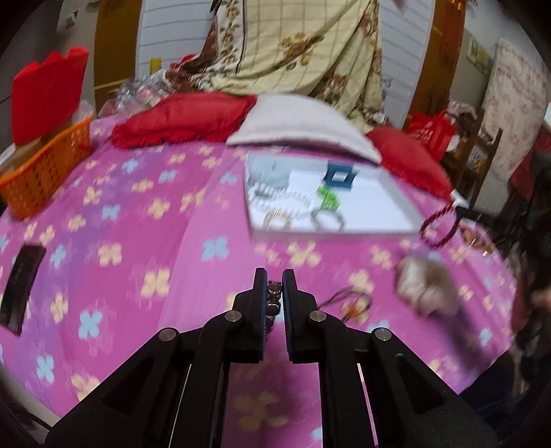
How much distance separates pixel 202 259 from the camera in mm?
252

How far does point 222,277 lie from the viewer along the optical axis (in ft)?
0.79

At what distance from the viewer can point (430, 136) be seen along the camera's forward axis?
0.97 m

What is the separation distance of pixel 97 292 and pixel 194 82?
0.93 meters

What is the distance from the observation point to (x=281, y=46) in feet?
2.45

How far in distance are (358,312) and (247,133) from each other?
0.45m

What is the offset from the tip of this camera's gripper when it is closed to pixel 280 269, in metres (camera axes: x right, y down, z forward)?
(0.010, 0.020, 0.131)

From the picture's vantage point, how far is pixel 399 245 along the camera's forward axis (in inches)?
13.09

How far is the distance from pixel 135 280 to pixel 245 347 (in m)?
0.22

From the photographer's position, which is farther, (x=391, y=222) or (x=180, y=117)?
(x=180, y=117)

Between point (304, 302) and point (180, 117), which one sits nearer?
point (304, 302)

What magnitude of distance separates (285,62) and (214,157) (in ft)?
2.49

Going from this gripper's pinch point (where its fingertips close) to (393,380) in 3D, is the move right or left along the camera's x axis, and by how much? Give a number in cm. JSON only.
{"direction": "right", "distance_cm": 3.4}

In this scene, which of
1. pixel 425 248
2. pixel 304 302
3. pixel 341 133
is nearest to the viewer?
pixel 304 302

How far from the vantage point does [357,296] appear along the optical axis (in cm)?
24.7

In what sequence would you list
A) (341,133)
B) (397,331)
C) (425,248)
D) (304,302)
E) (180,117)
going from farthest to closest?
(341,133), (180,117), (425,248), (397,331), (304,302)

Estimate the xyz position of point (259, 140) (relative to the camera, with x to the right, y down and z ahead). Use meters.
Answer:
(-0.032, -0.209, 0.493)

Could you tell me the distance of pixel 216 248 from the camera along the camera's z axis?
268mm

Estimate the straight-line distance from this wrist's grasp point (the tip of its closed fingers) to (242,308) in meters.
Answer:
0.05

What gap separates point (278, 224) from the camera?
0.32m

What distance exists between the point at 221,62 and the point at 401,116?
1.21 m

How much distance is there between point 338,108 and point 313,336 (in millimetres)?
1185

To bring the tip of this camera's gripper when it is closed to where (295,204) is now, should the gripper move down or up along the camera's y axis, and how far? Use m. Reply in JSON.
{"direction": "up", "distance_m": 0.070}

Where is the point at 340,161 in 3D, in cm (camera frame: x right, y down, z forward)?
(18.6, -17.7, 54.4)

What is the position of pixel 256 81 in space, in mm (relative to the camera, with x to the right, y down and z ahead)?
(-75, -677, 833)

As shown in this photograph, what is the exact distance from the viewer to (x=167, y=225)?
28.2 cm

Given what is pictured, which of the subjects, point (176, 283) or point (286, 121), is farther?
point (286, 121)
